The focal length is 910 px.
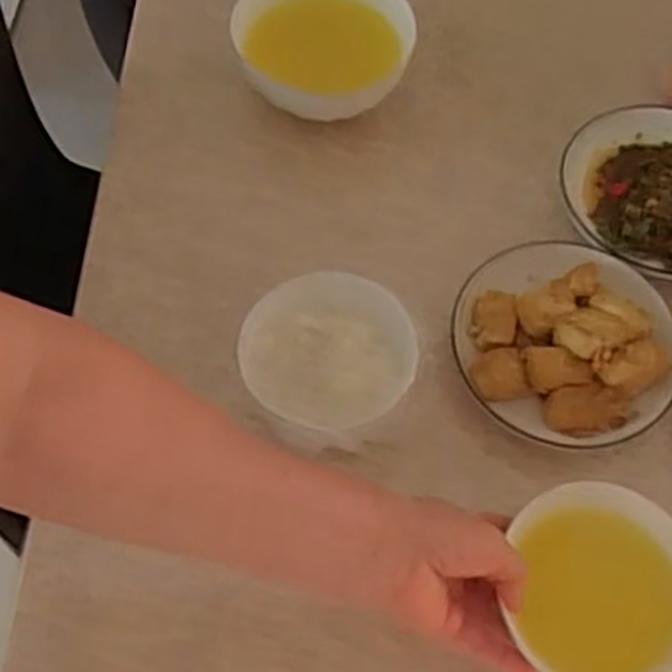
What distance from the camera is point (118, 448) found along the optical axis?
41.1 centimetres

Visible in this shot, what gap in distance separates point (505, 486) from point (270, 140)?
1.183ft

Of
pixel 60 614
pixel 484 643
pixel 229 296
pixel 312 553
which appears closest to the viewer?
pixel 312 553

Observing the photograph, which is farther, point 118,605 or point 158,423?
point 118,605

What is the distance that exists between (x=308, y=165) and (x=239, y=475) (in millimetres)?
419

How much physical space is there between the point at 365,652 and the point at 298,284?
0.851ft

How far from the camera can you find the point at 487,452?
27.23 inches

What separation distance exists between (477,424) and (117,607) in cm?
29.1

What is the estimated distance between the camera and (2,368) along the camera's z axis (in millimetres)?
376

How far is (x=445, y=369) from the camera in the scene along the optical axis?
2.351ft

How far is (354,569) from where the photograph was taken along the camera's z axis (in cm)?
48.0

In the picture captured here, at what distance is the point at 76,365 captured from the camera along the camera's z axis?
0.398 meters

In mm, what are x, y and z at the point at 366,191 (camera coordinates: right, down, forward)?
(27, -126, 796)

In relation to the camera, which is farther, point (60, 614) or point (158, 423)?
point (60, 614)

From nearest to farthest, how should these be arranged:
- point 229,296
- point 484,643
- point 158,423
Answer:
1. point 158,423
2. point 484,643
3. point 229,296

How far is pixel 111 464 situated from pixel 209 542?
7.0cm

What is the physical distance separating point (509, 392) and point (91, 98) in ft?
4.978

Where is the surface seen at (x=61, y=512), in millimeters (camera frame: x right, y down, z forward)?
(-123, 79, 413)

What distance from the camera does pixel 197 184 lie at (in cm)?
77.3

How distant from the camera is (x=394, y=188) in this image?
0.799 meters

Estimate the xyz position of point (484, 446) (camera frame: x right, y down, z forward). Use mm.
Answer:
(113, 84, 693)

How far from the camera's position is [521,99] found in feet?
2.785

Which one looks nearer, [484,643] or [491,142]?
[484,643]
